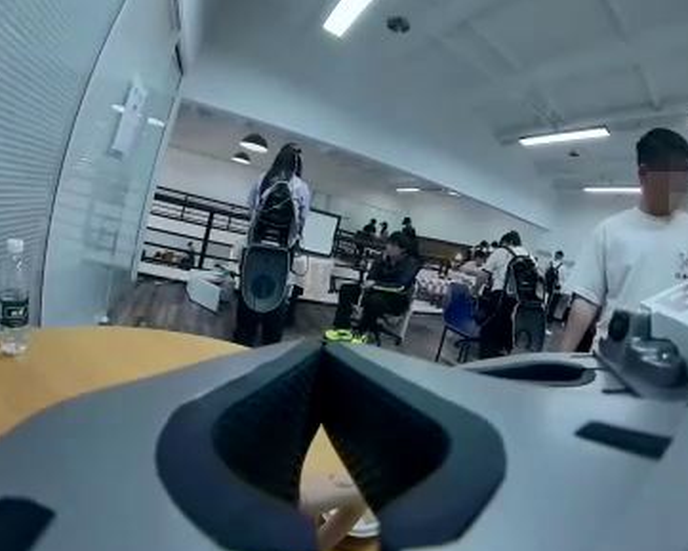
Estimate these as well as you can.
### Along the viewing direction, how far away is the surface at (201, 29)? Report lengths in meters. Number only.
2.01

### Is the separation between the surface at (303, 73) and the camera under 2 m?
No

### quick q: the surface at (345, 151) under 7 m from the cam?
Yes

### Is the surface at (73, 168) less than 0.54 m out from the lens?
No

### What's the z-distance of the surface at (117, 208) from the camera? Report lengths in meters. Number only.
1.68

